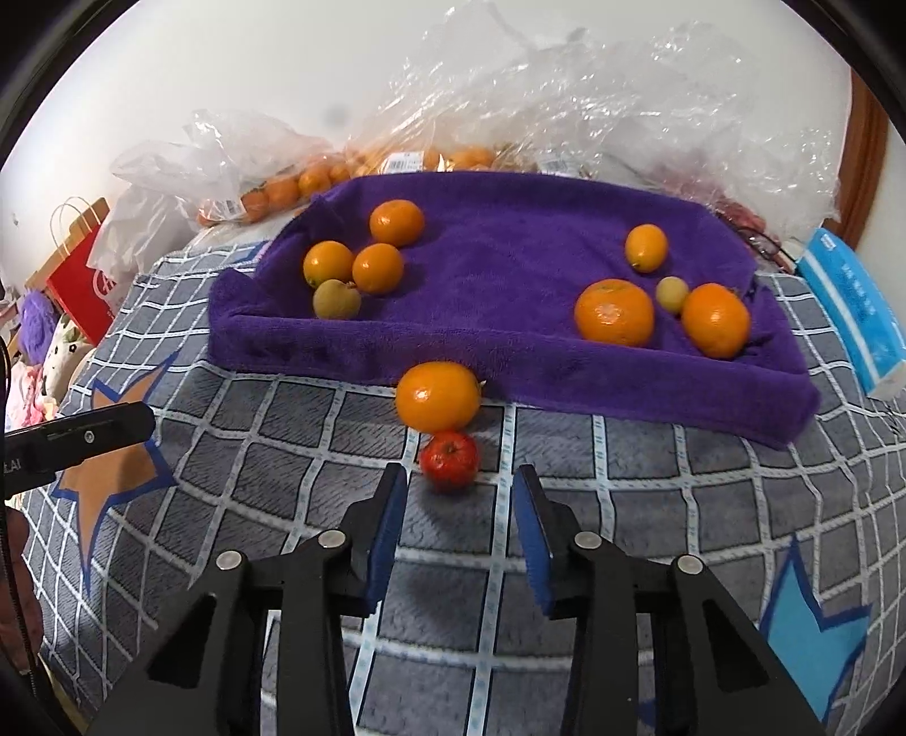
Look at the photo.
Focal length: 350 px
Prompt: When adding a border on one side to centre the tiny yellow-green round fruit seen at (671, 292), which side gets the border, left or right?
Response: right

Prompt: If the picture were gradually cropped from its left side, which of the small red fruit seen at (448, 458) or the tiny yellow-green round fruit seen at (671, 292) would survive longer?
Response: the tiny yellow-green round fruit

